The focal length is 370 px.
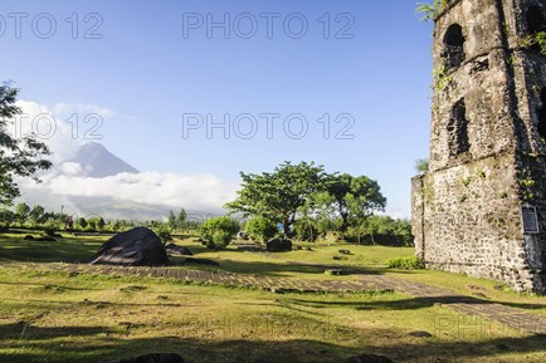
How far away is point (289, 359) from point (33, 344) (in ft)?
9.75

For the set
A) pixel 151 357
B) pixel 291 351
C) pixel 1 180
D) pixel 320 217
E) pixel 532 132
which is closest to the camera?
pixel 151 357

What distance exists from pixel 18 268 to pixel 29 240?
11777 mm

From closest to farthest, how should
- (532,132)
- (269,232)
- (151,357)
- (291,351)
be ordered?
1. (151,357)
2. (291,351)
3. (532,132)
4. (269,232)

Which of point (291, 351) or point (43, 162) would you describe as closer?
point (291, 351)

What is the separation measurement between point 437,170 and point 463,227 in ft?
9.62

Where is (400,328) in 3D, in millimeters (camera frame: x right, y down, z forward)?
(2260, 2580, 6487)

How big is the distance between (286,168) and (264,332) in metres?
38.5

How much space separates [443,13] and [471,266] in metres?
11.6

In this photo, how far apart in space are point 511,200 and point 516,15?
7.54 meters

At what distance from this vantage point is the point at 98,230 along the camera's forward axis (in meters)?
39.1

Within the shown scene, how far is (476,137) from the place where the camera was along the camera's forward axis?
13.9 m

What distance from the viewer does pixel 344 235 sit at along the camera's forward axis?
123ft

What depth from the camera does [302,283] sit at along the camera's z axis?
36.4 ft

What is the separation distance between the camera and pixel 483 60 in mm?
13840

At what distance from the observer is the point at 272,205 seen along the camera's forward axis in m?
41.1

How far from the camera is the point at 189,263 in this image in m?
14.6

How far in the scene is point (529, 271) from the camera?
10990 mm

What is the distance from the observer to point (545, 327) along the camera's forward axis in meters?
6.99

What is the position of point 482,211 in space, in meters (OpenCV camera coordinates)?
(7.67, 1.11, 12.99)

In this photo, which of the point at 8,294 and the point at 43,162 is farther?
the point at 43,162

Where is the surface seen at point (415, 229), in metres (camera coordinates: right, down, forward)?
(6.75, 2.25, 17.05)

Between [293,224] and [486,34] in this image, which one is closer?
[486,34]
